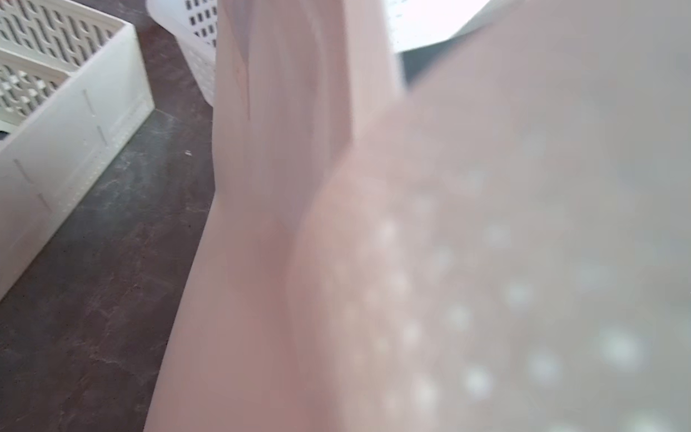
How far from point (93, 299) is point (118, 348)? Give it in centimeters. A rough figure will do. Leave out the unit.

5

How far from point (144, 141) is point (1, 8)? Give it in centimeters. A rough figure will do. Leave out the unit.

17

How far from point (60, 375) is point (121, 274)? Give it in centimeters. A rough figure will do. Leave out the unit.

8

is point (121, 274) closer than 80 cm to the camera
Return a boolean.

True

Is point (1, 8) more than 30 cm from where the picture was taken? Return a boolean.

True

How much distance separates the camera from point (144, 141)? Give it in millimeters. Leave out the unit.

414

